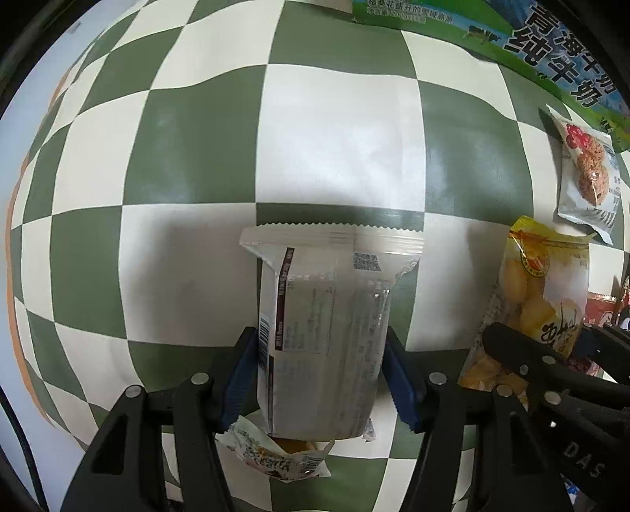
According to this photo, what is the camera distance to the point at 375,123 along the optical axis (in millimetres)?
105

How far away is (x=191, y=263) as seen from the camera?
11.1 centimetres

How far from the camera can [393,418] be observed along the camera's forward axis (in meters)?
0.127

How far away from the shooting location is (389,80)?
10.2 cm

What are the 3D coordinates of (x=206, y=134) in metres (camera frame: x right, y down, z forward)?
(-0.056, -0.068, 0.101)

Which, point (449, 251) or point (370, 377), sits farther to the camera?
point (449, 251)

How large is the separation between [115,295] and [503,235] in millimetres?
237

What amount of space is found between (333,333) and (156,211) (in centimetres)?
10.7

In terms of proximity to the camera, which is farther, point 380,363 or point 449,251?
point 449,251

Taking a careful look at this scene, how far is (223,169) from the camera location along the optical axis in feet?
0.345

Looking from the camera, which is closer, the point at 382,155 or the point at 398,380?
the point at 398,380

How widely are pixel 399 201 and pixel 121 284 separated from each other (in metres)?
0.160

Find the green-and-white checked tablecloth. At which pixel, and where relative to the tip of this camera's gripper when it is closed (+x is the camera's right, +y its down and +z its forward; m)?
(196, 157), offset (-0.060, -0.090, -0.028)

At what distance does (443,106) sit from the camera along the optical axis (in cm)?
10.3

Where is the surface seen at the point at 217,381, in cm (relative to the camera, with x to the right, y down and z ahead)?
(-3.4, 4.0, 7.3)

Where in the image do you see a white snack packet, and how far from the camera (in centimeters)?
(323, 307), 8.7 centimeters

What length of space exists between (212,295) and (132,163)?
0.091 m

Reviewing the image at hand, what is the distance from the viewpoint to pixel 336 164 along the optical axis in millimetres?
108

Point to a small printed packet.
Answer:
(275, 457)

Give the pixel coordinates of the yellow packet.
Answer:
[543,284]

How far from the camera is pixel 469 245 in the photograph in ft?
0.377
